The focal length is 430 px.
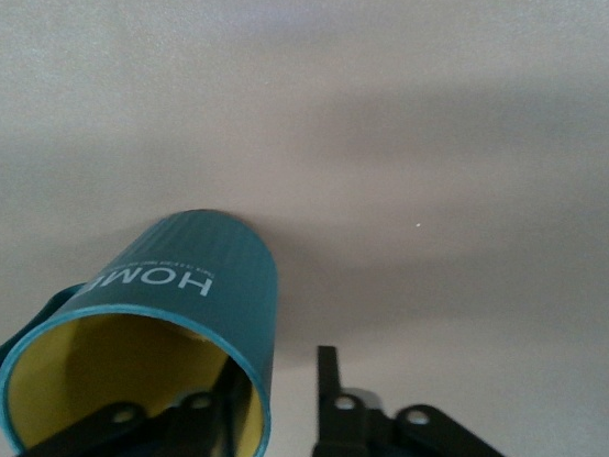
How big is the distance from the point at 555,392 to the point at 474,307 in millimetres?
82

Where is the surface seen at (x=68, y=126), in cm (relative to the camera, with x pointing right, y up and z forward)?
(-11.1, 4.8, 20.0)

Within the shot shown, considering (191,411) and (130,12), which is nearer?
(191,411)

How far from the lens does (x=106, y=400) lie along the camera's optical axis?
17.5 cm

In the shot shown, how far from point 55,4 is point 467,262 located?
227mm

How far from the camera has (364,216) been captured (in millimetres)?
213

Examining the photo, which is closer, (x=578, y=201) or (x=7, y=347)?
(x=7, y=347)

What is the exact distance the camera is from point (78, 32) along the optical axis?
185 mm

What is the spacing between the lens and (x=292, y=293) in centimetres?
22.9

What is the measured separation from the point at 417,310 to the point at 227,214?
0.374 feet

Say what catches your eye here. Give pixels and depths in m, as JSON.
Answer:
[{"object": "cup", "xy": [180, 293], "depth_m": 0.133}]

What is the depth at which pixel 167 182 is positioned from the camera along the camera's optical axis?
20.9 centimetres

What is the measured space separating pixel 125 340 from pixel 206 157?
0.312ft

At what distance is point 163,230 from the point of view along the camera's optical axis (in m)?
0.19

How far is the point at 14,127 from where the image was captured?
20.0cm

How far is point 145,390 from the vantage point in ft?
0.64

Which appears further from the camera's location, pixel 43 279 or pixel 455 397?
pixel 455 397

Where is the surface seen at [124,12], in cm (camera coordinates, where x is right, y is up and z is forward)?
(-7.8, 9.3, 18.2)
